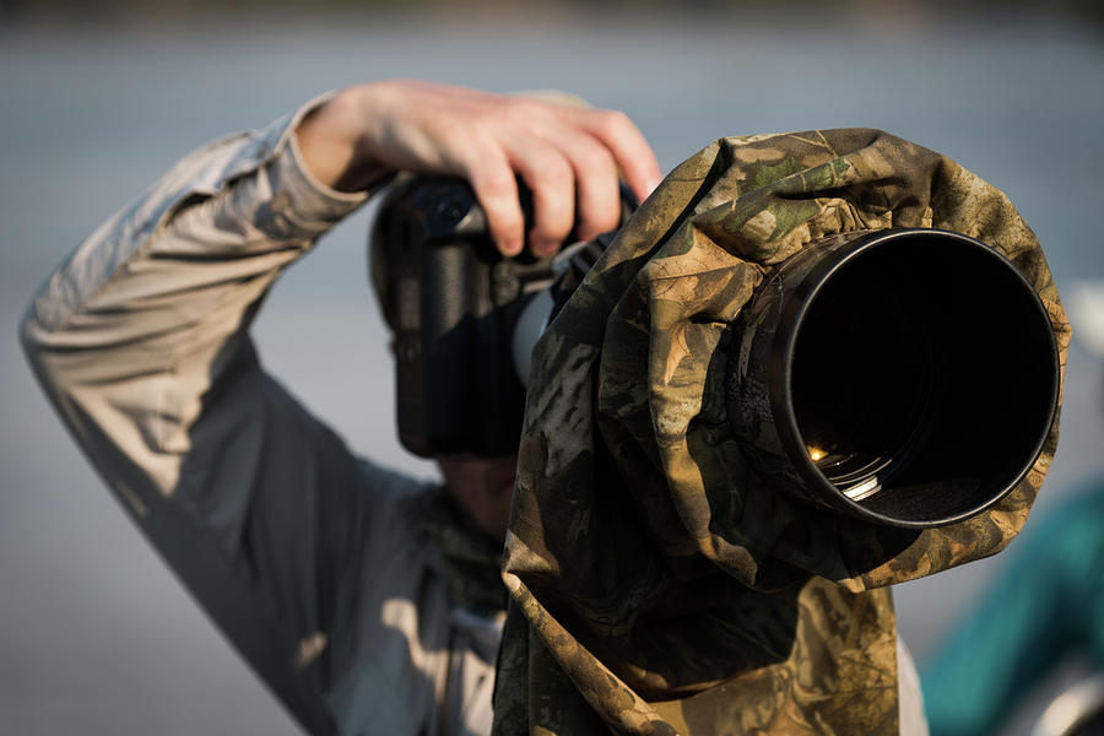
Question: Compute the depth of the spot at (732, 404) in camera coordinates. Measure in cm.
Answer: Roughly 86.5 centimeters

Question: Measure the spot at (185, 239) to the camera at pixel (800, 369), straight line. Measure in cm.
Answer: Roughly 46.9 centimeters

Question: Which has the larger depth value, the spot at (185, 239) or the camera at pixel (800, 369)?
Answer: The spot at (185, 239)

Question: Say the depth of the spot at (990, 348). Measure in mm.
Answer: Roughly 889 millimeters

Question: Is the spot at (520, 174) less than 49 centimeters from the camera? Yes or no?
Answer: No

